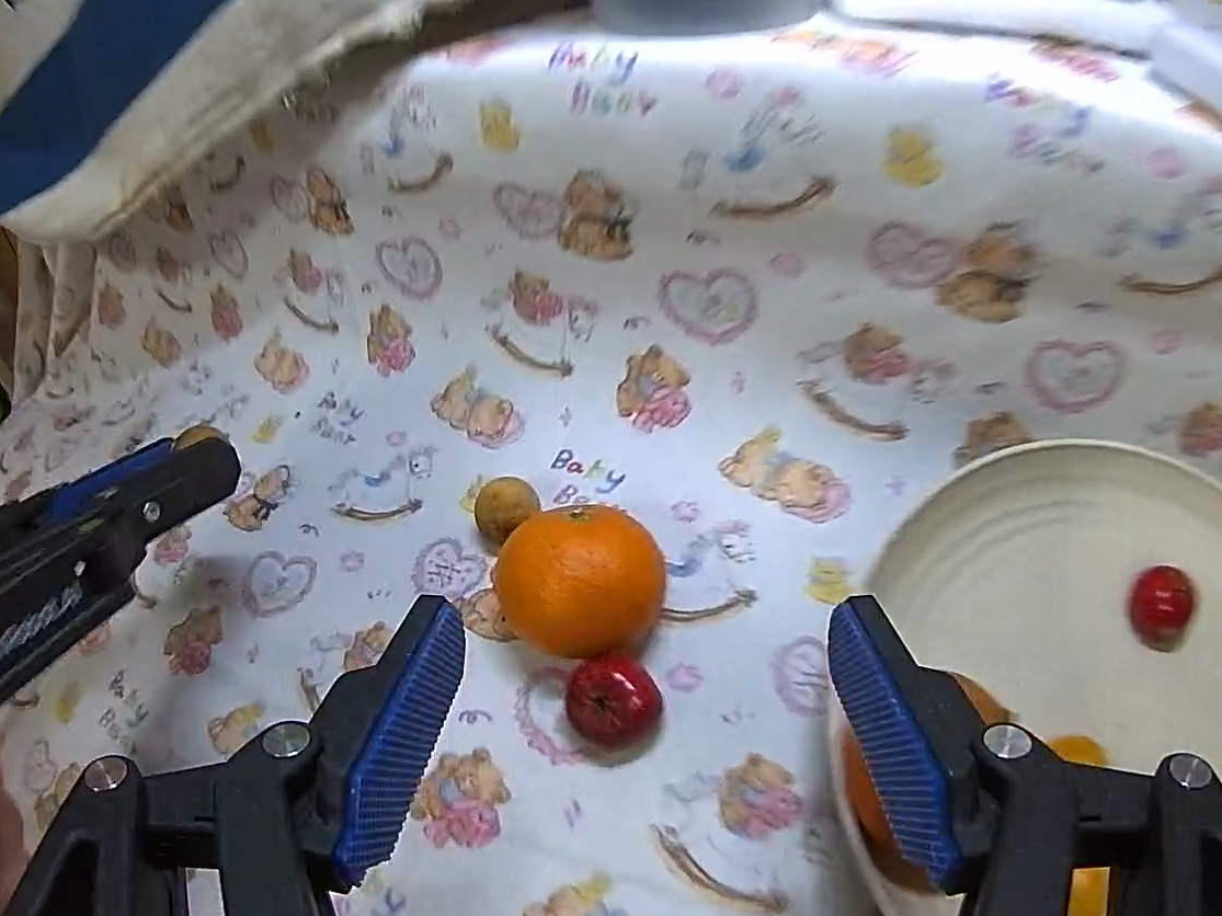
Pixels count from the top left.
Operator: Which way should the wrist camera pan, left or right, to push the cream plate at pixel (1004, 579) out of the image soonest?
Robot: left
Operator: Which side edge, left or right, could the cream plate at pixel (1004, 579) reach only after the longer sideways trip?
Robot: left
